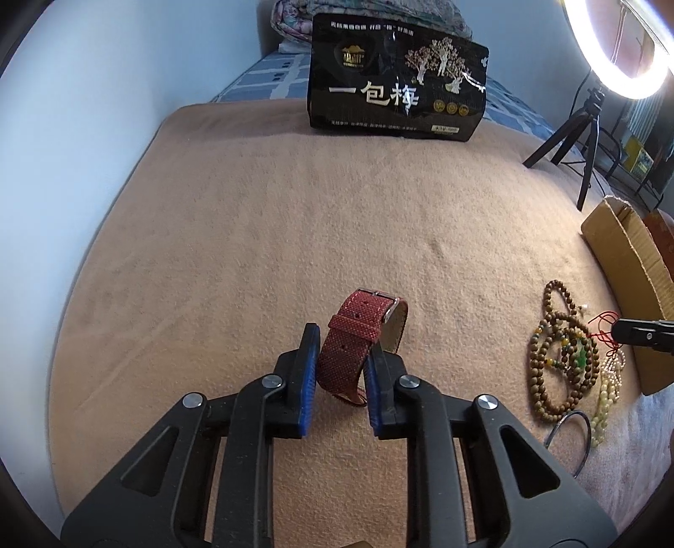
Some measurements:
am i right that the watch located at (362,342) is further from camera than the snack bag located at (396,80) no
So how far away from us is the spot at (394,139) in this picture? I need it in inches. I'd estimate 11.7 inches.
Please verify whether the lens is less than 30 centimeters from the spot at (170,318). yes
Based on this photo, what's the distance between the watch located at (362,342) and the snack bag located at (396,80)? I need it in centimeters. 29.5 centimeters
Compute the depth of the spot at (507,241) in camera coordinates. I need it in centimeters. Roughly 21.3 centimeters.
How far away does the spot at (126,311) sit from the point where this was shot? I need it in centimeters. Close to 14.9 centimeters.
